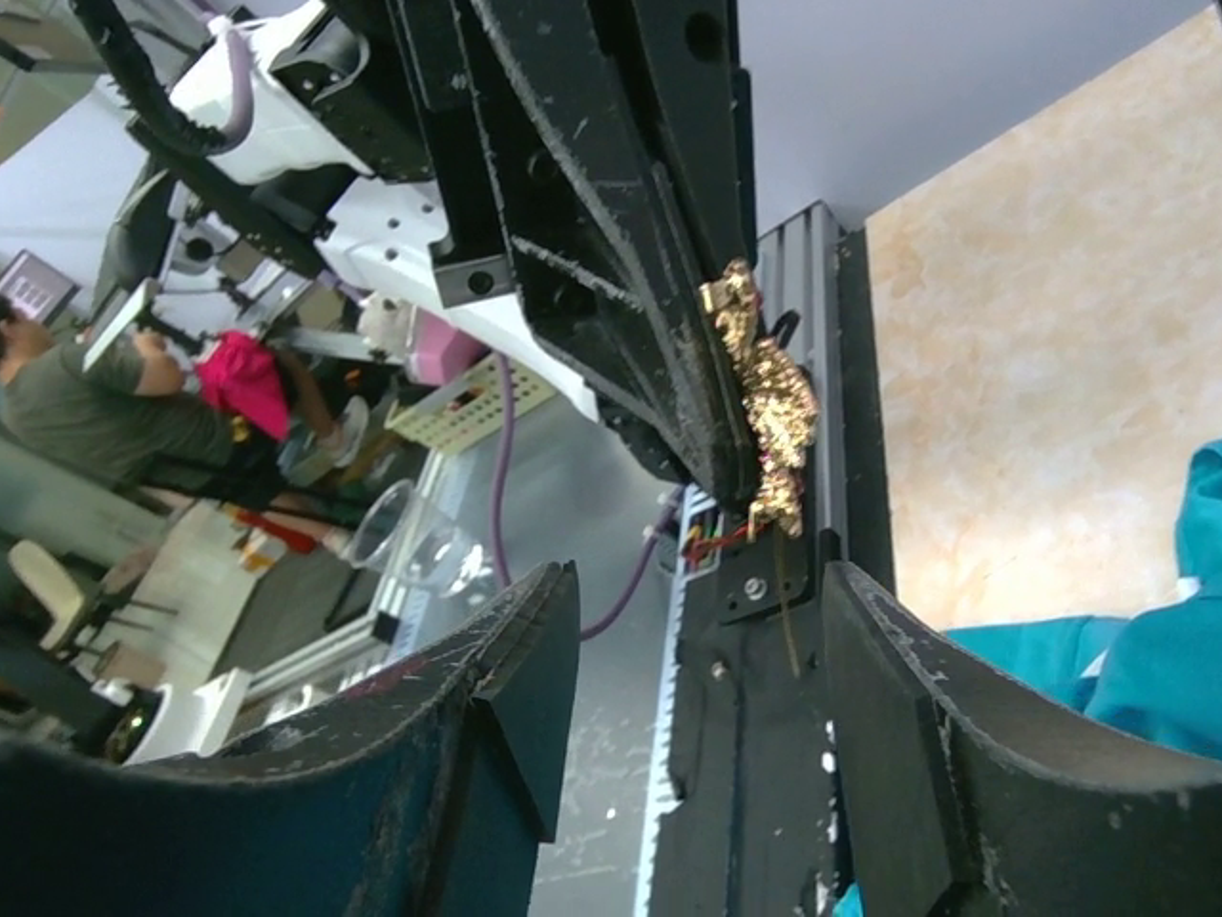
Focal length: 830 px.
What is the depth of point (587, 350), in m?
0.182
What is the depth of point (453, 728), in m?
0.079
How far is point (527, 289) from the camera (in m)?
0.187
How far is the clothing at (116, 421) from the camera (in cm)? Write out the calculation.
Physical size ≈ 36.7 cm
Edge pixels: (93, 474), (142, 364)
Apparent size = √((142 - 93)² + (474 - 364)²) = 120 px
Depth = focal length · physical size / apparent size = 830 · 36.7 / 120 = 253.8 cm
